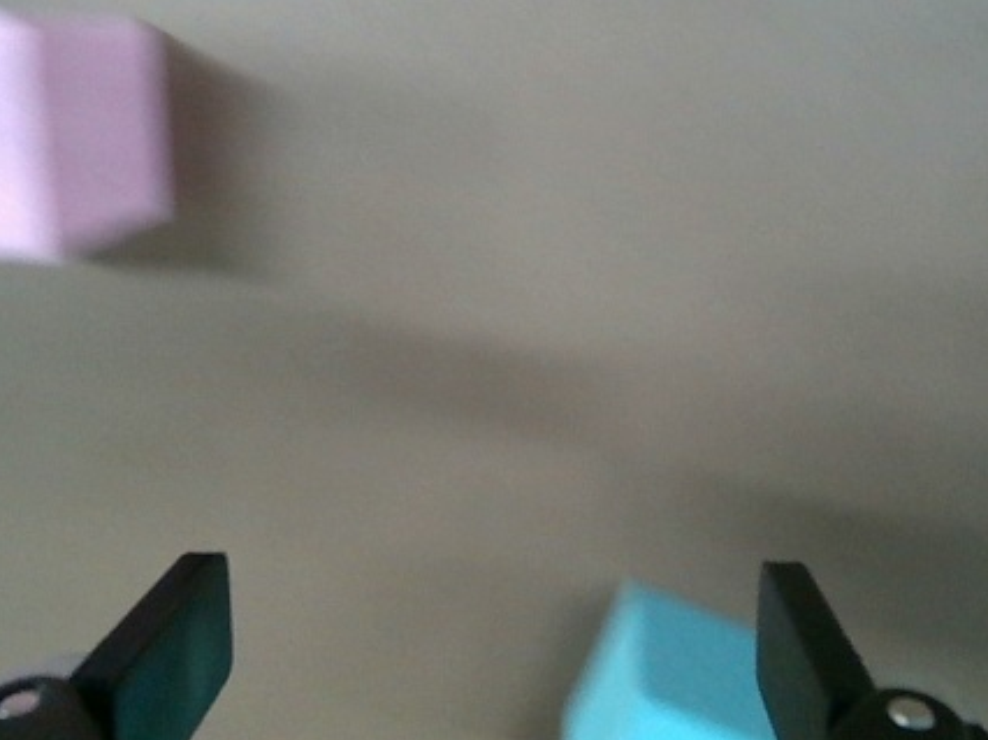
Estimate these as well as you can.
Operator: Looking at this wrist-camera photo, should the end effector go up or down to be pointed right at the light blue block seen at (669,734)?
Robot: down
Operator: Left or right of the gripper: the light blue block seen at (669,734)?
Robot: right
Operator: If the end effector travels 4.2 inches straight along where it's pointed, does it stop short of the light blue block seen at (669,734)? Return a boolean.
Robot: false
